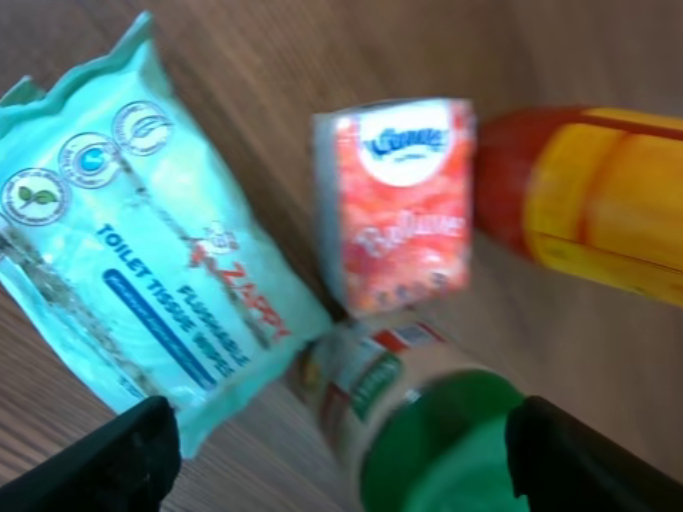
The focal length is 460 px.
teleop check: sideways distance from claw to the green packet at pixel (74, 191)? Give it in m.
0.064m left
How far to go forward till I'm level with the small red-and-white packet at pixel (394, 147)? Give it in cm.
8.5cm
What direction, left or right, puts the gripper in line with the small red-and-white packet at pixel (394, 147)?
Right
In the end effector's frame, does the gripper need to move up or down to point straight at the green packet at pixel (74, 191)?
Up
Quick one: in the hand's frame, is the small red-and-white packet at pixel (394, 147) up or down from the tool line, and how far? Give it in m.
0.037m up
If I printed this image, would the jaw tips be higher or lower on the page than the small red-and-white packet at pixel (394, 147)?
Lower
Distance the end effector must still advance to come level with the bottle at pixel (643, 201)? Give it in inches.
1.9in
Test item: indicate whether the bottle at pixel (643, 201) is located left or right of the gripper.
Right
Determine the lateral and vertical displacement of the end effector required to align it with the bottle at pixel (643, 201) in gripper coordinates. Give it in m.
0.081m right, 0.031m up
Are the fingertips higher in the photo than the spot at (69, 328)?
No
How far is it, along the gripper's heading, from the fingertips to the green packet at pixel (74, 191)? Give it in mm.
33mm
